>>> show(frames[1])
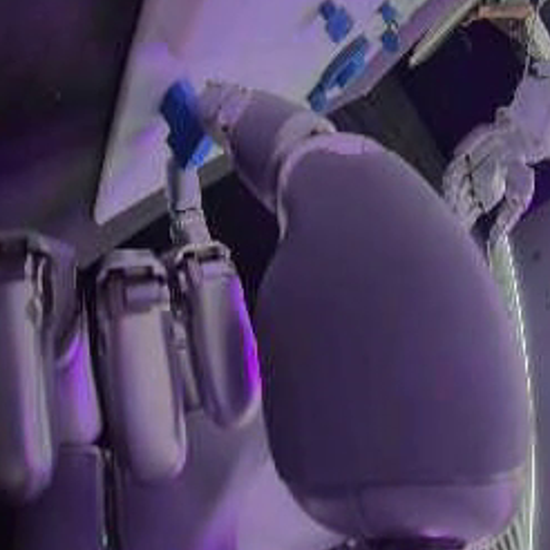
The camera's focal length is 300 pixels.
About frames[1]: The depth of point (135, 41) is 77 millimeters.
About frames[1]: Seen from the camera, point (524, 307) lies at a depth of 1798 millimeters.
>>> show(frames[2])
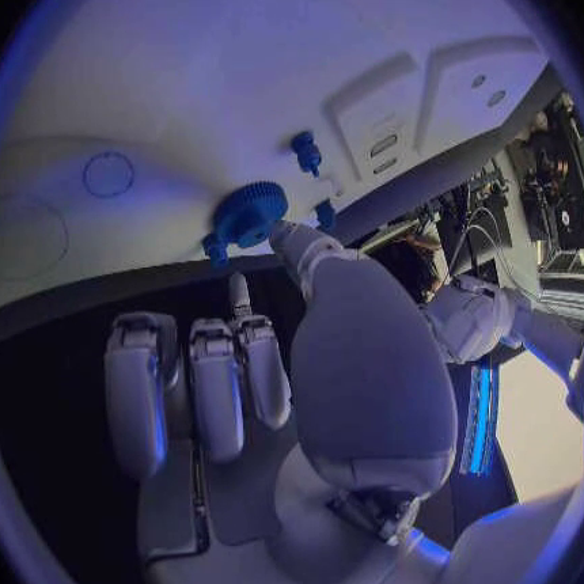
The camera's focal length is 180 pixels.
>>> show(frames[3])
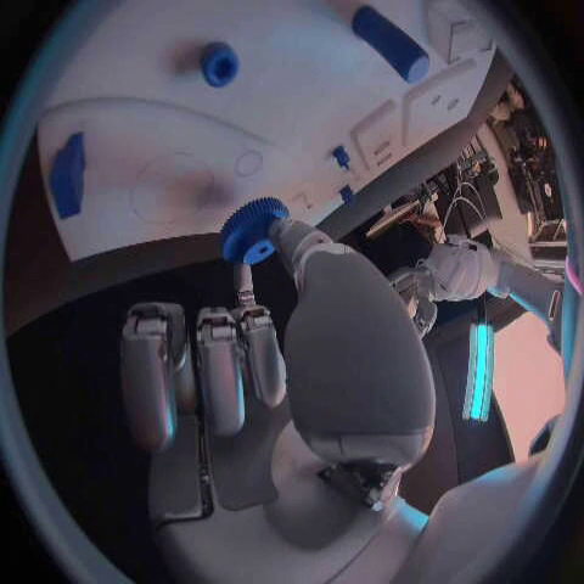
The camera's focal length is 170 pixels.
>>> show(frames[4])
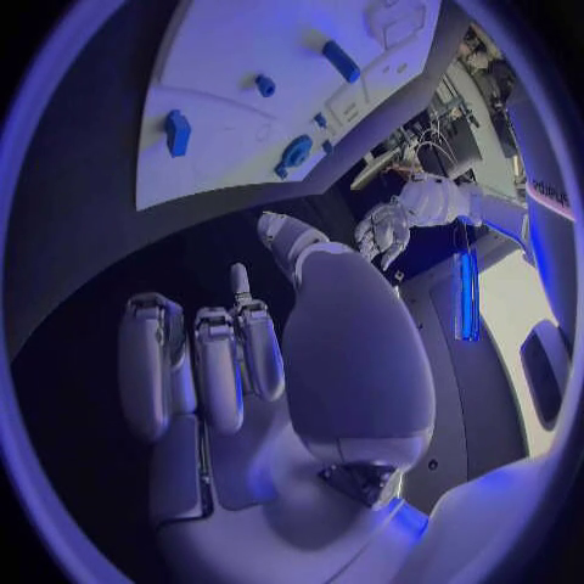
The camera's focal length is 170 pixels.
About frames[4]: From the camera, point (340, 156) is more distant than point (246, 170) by 224 millimeters.
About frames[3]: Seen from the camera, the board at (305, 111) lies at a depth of 91 millimeters.
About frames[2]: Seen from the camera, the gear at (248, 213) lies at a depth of 128 millimeters.
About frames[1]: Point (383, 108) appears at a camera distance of 1933 millimeters.
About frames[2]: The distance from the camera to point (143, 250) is 109 millimeters.
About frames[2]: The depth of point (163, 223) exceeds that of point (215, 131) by 34 millimeters.
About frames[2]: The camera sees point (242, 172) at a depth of 102 millimeters.
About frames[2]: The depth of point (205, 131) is 64 millimeters.
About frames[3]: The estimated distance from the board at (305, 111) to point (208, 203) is 103 millimeters.
